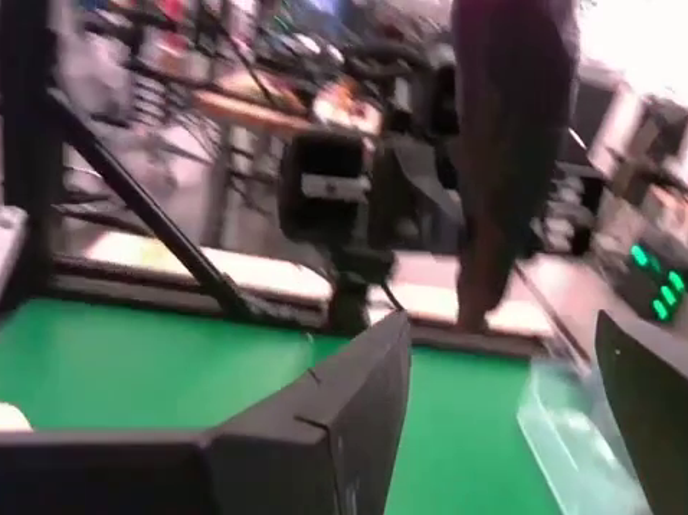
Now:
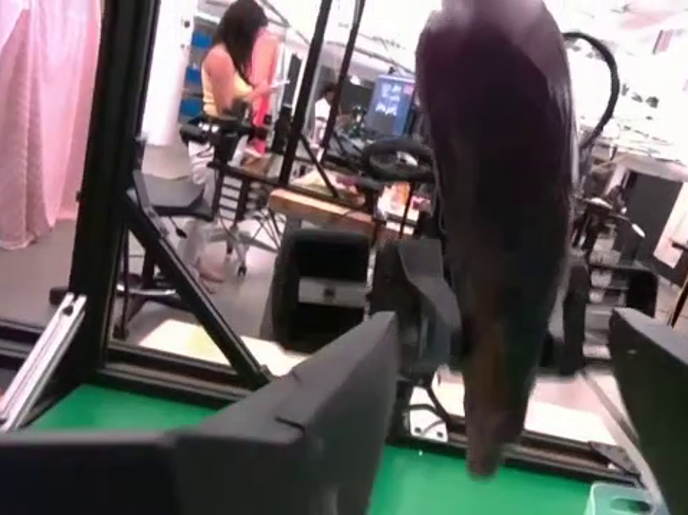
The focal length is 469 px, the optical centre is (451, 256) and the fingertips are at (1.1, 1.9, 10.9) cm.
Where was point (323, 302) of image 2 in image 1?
[325, 197]
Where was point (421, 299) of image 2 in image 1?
[419, 197]
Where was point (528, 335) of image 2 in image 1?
[517, 235]
